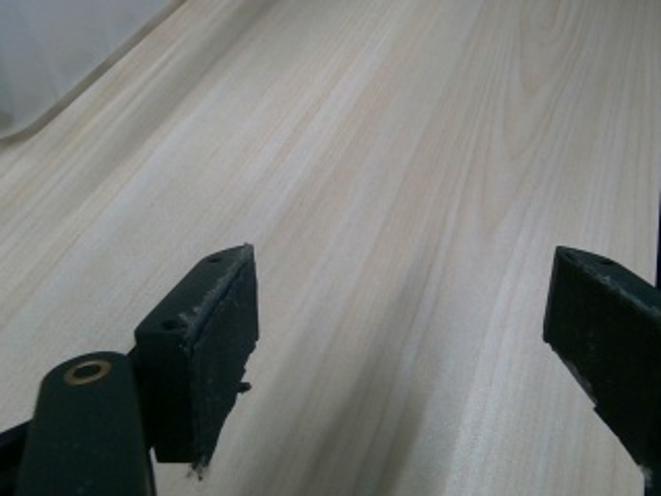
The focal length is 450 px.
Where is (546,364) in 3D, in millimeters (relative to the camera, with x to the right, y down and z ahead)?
(72, 39, 144)

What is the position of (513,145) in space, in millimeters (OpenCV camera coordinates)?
(78, -43, 185)

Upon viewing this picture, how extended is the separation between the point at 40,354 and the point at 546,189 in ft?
0.597

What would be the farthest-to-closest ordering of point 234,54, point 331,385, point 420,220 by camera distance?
point 234,54 → point 420,220 → point 331,385

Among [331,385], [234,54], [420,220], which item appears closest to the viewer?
[331,385]

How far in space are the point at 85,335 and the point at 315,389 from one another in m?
0.066

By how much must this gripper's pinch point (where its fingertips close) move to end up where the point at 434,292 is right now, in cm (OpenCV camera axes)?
(1.7, 0.8, 3.8)

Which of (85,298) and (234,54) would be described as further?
(234,54)

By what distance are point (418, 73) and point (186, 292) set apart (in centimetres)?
15.8

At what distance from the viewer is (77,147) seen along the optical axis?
157mm

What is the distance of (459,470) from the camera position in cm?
12.7

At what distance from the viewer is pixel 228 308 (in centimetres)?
8.2

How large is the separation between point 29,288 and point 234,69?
0.107 m

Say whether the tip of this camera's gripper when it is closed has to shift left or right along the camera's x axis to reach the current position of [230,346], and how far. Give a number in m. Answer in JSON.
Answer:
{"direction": "left", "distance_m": 0.036}

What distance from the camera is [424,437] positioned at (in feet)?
0.425

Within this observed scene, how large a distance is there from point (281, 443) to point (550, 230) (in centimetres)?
12.4

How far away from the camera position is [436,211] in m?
0.165

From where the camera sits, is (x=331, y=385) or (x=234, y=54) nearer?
(x=331, y=385)

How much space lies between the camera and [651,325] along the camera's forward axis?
0.208 feet

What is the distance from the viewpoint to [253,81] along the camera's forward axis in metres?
0.181

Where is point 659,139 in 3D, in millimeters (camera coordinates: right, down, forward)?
(156, -52, 200)

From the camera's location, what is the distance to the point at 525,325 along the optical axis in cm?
14.9

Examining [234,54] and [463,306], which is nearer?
[463,306]

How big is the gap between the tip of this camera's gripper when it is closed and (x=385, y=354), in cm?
3.7

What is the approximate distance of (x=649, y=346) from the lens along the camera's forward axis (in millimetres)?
64

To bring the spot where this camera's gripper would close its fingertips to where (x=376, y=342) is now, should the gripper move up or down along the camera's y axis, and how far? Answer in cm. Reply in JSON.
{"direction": "down", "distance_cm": 2.2}

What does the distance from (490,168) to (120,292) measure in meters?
0.141
